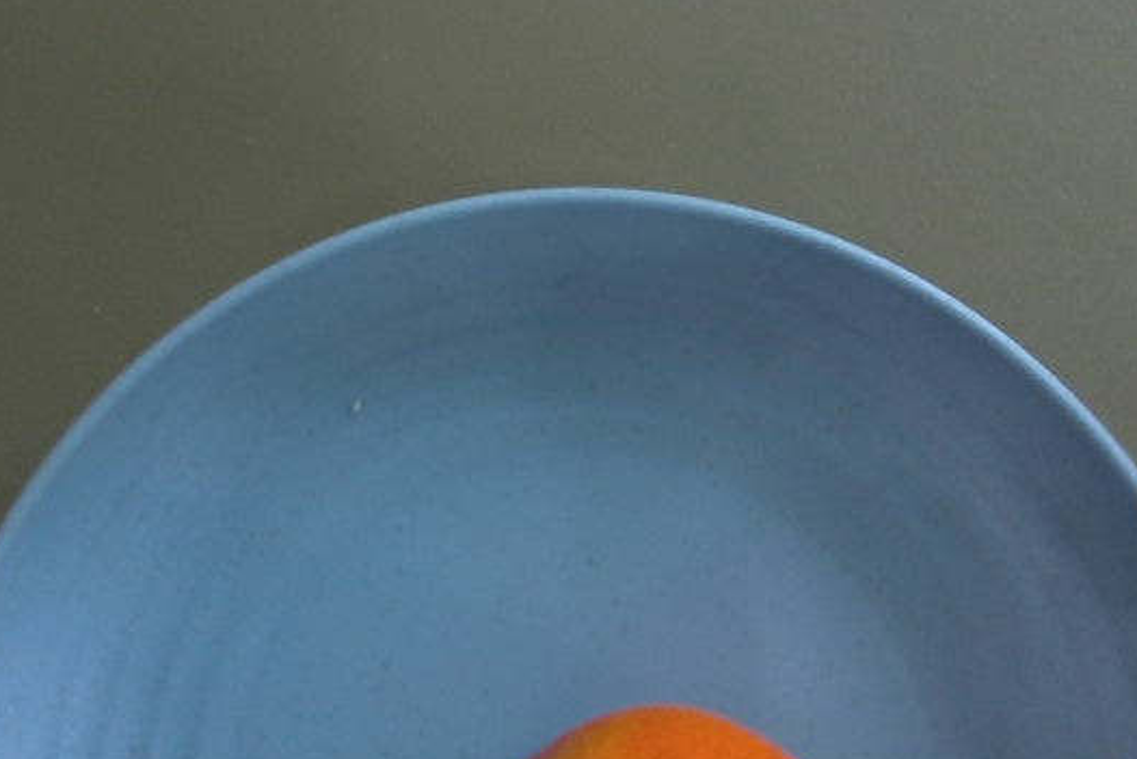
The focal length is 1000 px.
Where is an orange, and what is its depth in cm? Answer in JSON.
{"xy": [662, 751], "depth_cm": 17.0}
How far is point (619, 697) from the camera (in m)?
0.189
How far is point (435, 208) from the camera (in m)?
0.172
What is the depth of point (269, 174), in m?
0.207
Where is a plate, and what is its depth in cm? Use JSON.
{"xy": [519, 463], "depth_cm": 19.4}
